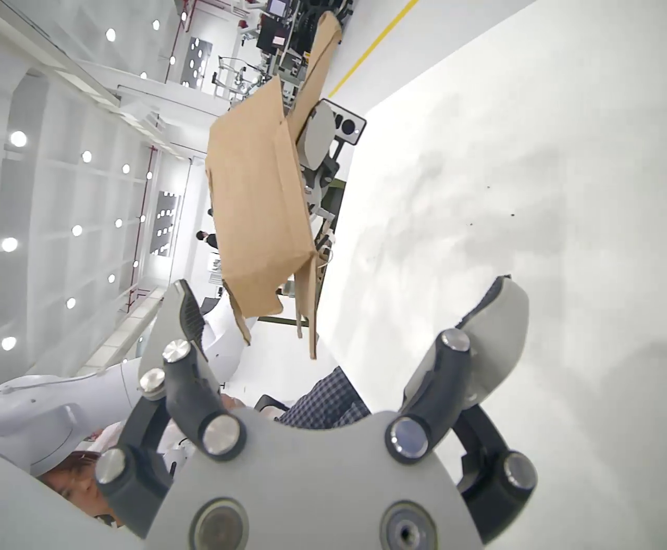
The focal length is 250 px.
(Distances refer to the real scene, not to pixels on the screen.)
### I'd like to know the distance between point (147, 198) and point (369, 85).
around 6.35 m

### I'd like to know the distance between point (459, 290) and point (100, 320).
around 6.91 m

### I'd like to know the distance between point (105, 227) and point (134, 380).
around 6.36 m

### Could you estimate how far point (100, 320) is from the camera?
around 5.02 m

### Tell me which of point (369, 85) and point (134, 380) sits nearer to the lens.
point (134, 380)

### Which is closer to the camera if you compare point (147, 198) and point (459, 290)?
point (459, 290)

